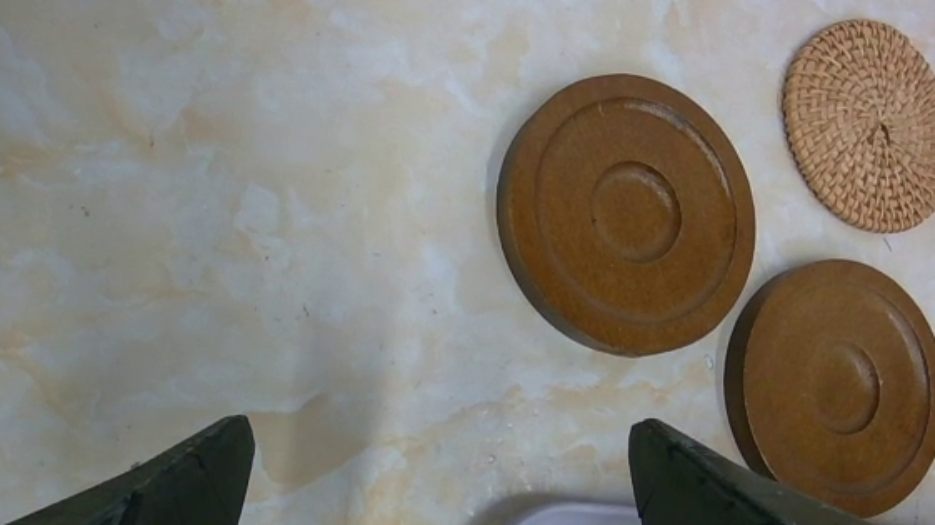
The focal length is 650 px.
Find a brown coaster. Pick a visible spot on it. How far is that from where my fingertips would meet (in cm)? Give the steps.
Where the fingertips would meet: at (441, 436), depth: about 14.9 cm
Brown coaster: at (625, 209), depth: about 25.3 cm
Ahead = object depth - fingertip depth = 25.3 - 14.9 = 10.4 cm
Right of the fingertips: about 7.3 cm
Down from the fingertips: about -7.5 cm
Total distance = sqrt(ahead^2 + right^2 + down^2) = sqrt(10.4^2 + 7.3^2 + (-7.5)^2) = 14.8 cm
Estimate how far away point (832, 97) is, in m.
0.288
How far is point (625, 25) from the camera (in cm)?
26.7
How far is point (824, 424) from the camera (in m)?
0.272
